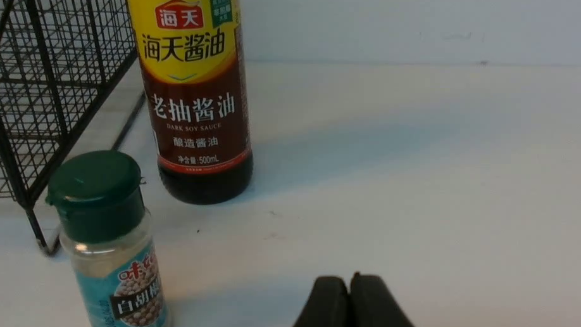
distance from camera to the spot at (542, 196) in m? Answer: 0.401m or so.
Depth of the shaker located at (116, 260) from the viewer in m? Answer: It's roughly 0.253m from the lens.
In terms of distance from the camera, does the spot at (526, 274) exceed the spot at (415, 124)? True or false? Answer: false
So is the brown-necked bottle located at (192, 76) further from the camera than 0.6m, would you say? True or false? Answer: false
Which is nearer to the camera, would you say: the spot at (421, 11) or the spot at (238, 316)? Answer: The spot at (238, 316) is the nearer one.
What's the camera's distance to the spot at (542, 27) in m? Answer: It's roughly 0.561m from the lens.
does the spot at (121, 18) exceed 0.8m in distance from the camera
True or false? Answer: false
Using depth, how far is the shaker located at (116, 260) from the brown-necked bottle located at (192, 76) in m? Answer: Somewhere around 0.130m.
